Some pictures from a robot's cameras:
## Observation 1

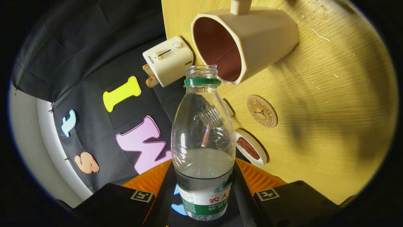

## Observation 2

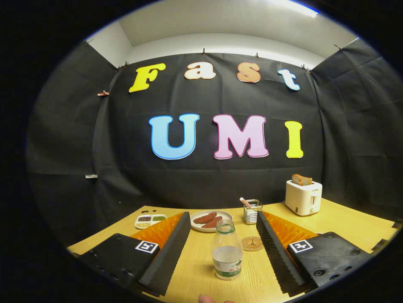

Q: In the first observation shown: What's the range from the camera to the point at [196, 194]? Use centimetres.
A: roughly 10.9 centimetres
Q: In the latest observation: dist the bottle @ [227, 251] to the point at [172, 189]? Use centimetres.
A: roughly 64.2 centimetres
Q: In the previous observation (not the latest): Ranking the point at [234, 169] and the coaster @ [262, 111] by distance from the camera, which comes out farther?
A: the coaster @ [262, 111]
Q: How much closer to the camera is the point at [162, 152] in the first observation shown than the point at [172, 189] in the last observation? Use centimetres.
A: 11.7 centimetres
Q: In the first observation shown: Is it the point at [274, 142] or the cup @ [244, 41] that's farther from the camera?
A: the point at [274, 142]
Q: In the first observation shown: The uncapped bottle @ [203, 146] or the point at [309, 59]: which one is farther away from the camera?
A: the point at [309, 59]
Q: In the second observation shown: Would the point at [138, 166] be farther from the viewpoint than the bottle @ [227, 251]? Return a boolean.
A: true
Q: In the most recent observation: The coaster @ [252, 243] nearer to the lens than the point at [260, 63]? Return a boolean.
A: true
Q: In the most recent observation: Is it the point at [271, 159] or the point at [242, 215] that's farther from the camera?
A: the point at [271, 159]
